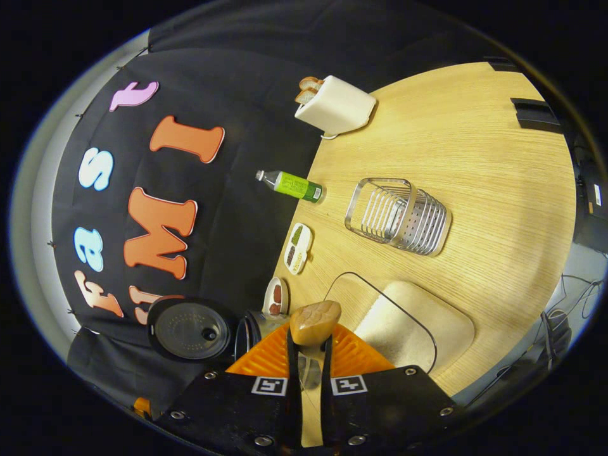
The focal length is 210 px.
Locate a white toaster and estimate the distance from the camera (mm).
[337, 104], 387 mm

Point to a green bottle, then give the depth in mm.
[292, 185], 539 mm

